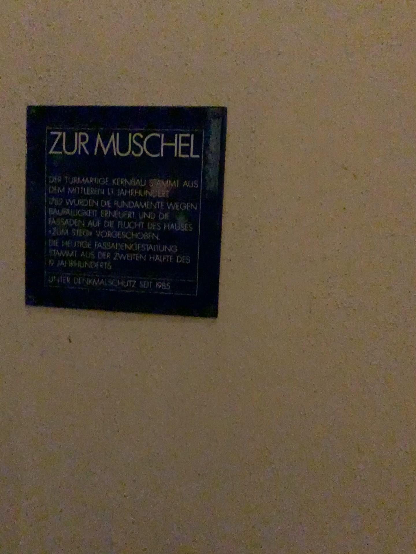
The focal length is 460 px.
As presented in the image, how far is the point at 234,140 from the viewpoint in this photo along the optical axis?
61 centimetres

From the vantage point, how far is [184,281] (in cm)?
63

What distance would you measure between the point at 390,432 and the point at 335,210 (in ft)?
0.99

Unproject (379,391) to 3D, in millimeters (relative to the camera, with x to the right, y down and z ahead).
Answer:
(225, 158, 605)

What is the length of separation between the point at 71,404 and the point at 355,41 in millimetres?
621

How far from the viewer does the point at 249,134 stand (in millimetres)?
604

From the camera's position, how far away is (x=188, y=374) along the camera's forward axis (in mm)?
642

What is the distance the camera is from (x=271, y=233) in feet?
2.00

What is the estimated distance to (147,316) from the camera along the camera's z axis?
64cm

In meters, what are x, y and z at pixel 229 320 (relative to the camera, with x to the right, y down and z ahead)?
(0.03, 0.07, 0.63)

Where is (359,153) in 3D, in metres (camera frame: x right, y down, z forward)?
(0.19, -0.15, 0.58)

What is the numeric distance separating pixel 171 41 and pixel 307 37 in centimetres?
18

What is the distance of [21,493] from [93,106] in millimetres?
577

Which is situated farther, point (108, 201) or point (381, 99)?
point (108, 201)

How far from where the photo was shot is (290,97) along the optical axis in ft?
1.94

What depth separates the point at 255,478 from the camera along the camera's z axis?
0.64 m

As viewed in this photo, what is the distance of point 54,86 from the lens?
2.10 feet

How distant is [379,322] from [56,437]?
49 centimetres

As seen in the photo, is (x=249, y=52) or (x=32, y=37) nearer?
(x=249, y=52)

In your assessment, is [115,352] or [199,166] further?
[115,352]

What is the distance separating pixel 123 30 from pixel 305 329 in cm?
47
